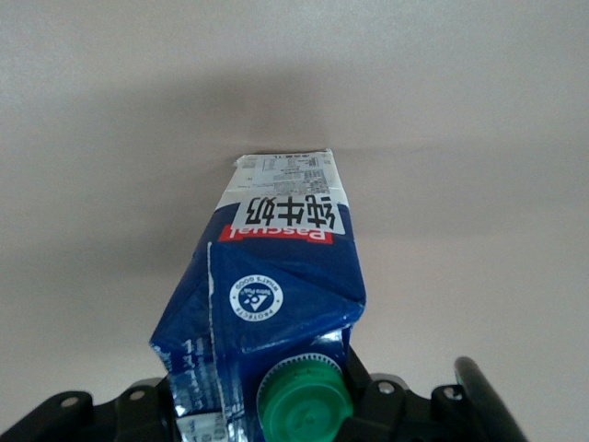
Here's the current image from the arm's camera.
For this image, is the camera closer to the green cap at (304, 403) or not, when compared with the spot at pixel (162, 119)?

Yep

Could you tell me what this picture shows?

A blue and white carton with a green screw cap is seen from above against a plain pale surface, with black gripper parts at the bottom edge.

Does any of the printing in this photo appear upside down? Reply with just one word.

Yes

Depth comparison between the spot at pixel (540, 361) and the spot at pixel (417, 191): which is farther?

The spot at pixel (540, 361)

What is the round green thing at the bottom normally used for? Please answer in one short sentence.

It closes the carton and is twisted off to pour out what's inside.

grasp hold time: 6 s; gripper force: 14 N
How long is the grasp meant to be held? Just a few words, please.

6 seconds

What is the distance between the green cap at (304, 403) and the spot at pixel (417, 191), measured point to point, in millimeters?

231 millimeters

